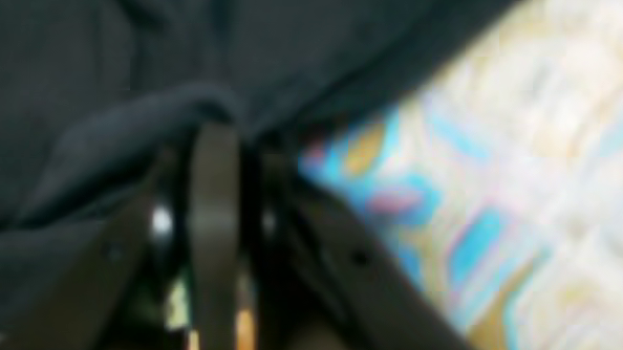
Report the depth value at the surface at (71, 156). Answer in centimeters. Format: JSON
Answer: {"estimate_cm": 18.8}
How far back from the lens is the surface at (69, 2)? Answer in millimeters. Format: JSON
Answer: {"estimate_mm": 200}
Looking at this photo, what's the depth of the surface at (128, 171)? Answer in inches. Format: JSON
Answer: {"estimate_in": 6.9}
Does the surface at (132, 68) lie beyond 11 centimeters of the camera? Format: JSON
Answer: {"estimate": true}
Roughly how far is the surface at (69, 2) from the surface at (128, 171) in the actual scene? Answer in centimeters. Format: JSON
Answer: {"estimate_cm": 7.3}
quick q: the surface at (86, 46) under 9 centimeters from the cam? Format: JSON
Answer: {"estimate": false}
